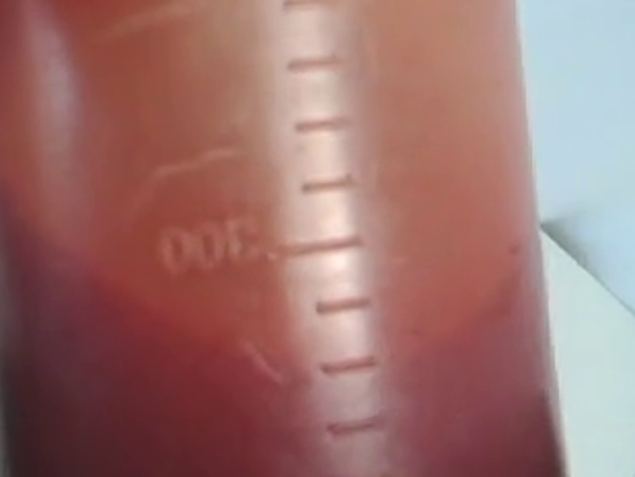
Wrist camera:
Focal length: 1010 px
Say the depth of pixel (91, 459).
About 3.2 in.
Say the depth of pixel (611, 245).
About 20.0 in.
Say the depth of pixel (140, 157).
About 3.0 in.
